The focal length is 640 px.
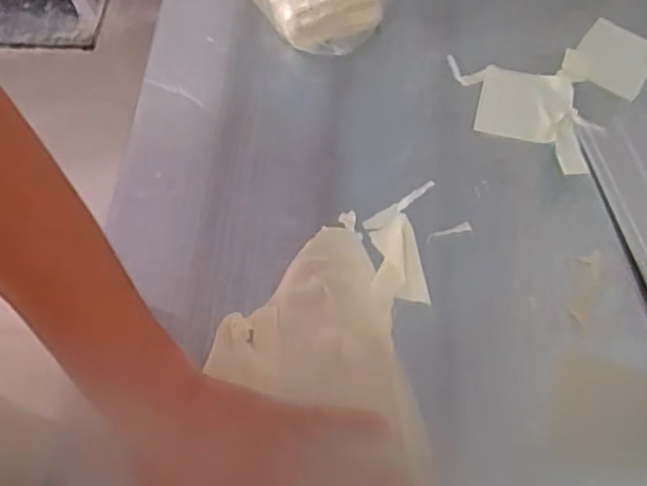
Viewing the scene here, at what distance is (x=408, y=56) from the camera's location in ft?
2.021

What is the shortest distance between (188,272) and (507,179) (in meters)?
0.284

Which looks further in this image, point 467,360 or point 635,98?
point 635,98

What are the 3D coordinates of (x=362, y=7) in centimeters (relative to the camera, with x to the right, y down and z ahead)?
(3.7, -22.4, 61.4)

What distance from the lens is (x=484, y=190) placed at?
0.555 m

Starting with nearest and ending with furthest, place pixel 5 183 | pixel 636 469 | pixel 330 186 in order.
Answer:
pixel 5 183 → pixel 636 469 → pixel 330 186

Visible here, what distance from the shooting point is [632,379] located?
1.565 feet

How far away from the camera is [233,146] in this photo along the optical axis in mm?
593

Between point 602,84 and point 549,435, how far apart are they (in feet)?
1.085

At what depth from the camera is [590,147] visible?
565mm

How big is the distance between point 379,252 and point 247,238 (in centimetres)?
11.1

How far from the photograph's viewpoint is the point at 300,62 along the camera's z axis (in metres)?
0.634

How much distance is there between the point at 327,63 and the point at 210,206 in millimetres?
186

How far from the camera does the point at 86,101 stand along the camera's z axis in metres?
1.746

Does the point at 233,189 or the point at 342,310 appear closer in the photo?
the point at 342,310

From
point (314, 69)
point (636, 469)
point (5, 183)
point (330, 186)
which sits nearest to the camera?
point (5, 183)

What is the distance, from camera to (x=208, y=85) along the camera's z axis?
2.050ft

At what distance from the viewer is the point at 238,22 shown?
66.0 cm

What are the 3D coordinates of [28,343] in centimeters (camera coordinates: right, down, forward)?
(-67.0, 22.9, 146.2)

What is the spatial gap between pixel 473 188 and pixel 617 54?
21.3 centimetres

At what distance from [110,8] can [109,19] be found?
0.112ft

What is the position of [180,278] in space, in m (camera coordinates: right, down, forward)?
(-0.118, 0.029, 0.531)

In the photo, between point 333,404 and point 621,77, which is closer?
point 333,404
